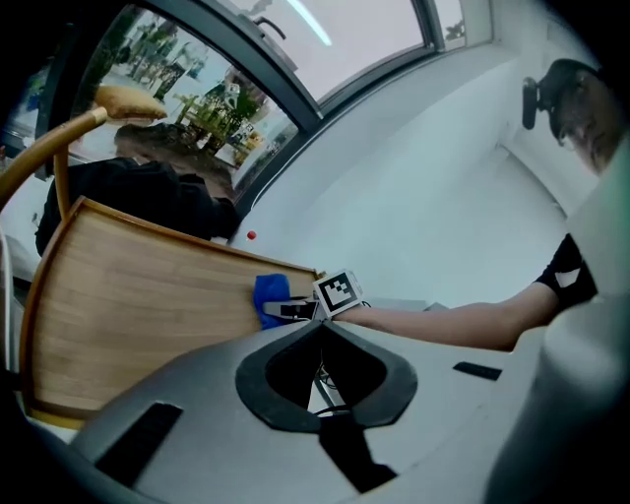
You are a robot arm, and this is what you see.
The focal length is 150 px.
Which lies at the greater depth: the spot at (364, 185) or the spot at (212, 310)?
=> spot at (364, 185)
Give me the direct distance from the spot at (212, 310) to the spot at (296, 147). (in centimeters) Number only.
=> 60.1
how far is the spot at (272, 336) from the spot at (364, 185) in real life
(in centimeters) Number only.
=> 49.0
